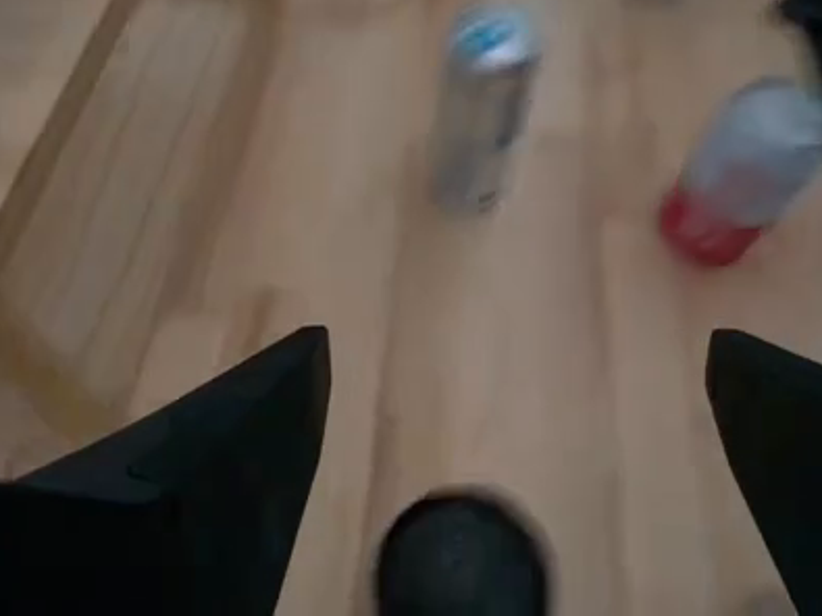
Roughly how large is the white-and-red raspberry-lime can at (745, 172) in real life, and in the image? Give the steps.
Actual span ≈ 12.6 cm
Endpoints: (687, 255), (805, 89)
Span in the image = √((805 − 687)² + (255 − 89)²) = 204 px
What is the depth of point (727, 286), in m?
0.455
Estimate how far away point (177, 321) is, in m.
0.396
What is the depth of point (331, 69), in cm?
51.8
